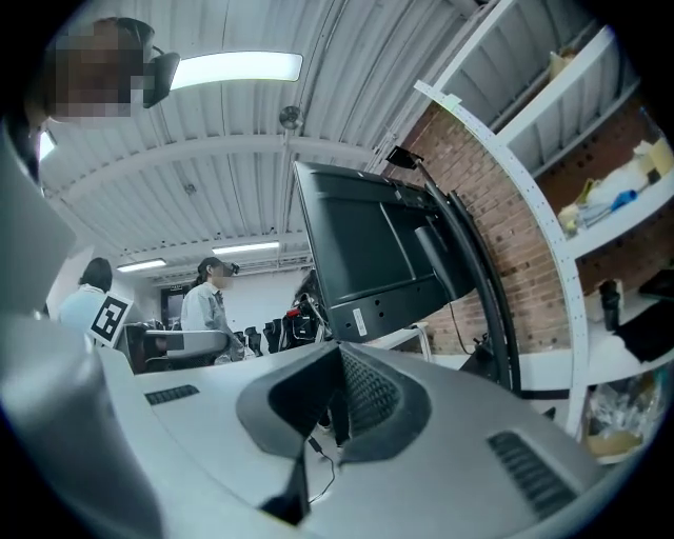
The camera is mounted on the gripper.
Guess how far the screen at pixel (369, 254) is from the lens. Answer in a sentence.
It's roughly 0.46 m from the lens.

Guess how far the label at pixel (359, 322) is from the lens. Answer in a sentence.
It's roughly 0.36 m from the lens.

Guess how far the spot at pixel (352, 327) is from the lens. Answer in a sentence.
It's roughly 0.35 m from the lens.

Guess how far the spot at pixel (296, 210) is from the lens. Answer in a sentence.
It's roughly 2.66 m from the lens.

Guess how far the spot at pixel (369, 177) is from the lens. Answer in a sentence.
It's roughly 0.65 m from the lens.

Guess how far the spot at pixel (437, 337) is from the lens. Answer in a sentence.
It's roughly 1.36 m from the lens.

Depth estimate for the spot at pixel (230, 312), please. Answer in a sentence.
The depth is 3.74 m.

